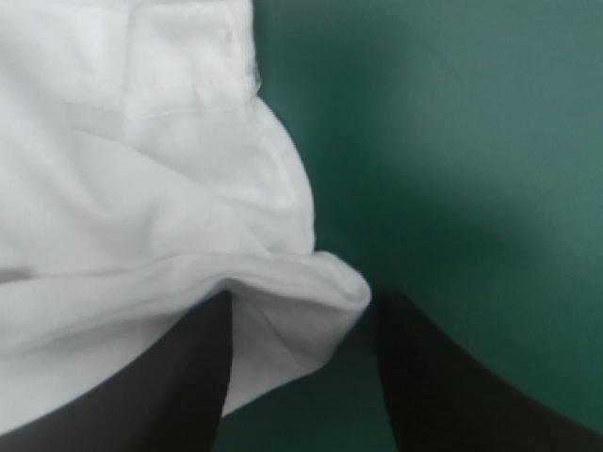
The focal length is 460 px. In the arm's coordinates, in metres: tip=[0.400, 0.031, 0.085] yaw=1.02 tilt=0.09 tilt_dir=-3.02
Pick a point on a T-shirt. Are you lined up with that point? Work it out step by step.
T-shirt: at (141, 187)
Where the gripper would land: (305, 326)
Offset right in the image ≈ -0.040 m
Offset up in the image ≈ 0.036 m
Image right, in the arm's axes = (cos(yaw), sin(yaw)) = (cos(1.02), sin(1.02)) = (0.523, 0.852)
Image up, in the arm's axes = (-sin(yaw), cos(yaw)) = (-0.852, 0.523)
Move = offset right * image right + offset up * image up = -0.040 * (0.523, 0.852) + 0.036 * (-0.852, 0.523) = (-0.052, -0.015) m
Goal = tip + move = (0.400, 0.031) + (-0.052, -0.015) = (0.348, 0.016) m
Distance to move = sqrt((-0.052)^2 + (-0.015)^2) = 0.054 m
Lined up (within 0.02 m)? 0.054 >= 0.02, so no
